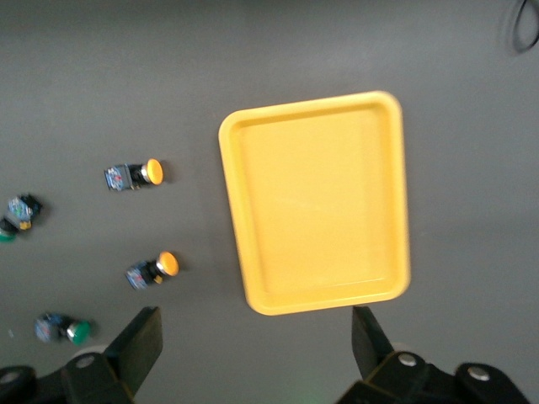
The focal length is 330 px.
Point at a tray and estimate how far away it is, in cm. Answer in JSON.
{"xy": [315, 167], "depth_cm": 51.4}
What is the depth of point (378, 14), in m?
0.463
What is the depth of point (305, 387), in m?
0.605
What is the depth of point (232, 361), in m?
0.593
